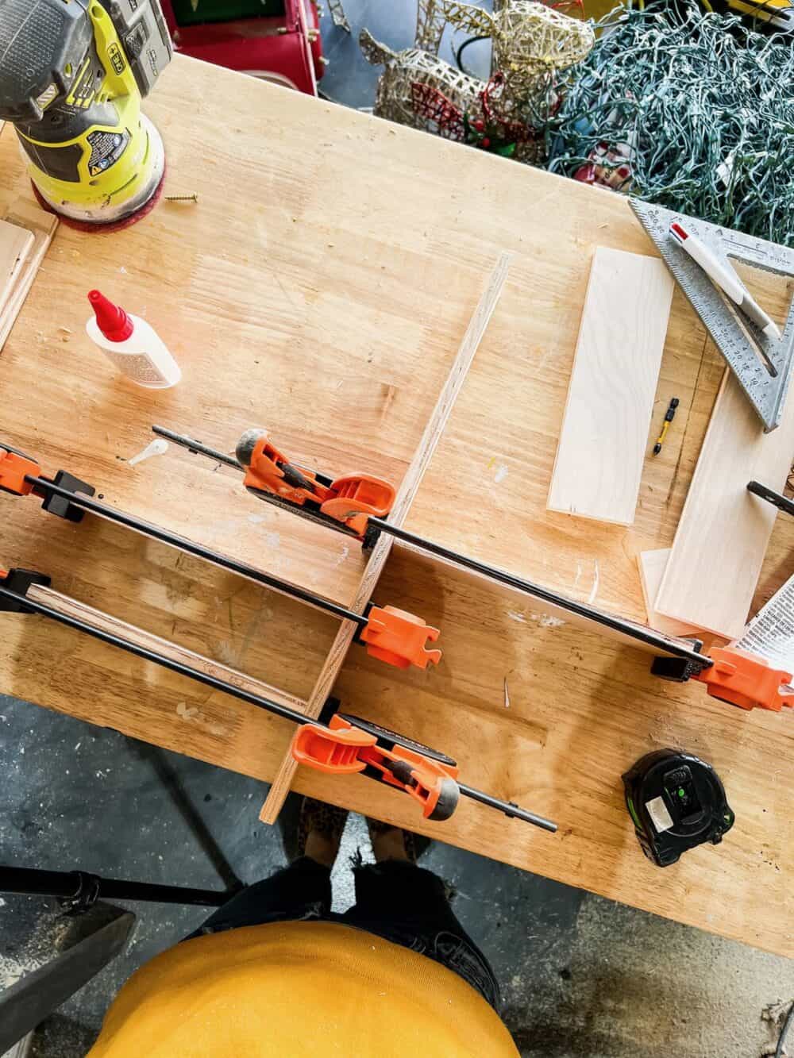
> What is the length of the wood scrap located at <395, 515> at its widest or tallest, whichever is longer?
approx. 53.5 cm
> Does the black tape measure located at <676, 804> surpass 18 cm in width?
no
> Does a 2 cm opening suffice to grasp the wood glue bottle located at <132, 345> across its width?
no
